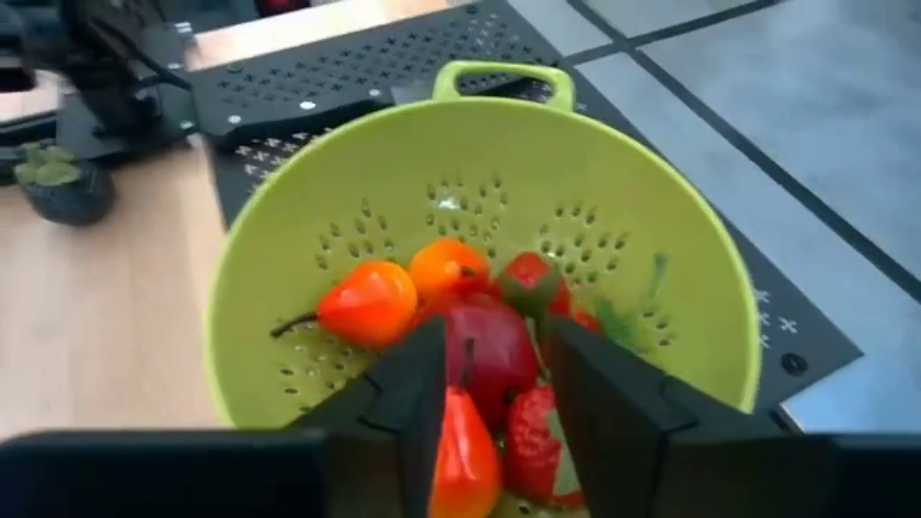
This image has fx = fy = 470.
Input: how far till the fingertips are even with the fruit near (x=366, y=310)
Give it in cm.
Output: around 4.8 centimetres
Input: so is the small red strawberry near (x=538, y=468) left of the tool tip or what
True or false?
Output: false
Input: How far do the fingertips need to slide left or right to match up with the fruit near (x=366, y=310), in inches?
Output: 1.7 inches to the left
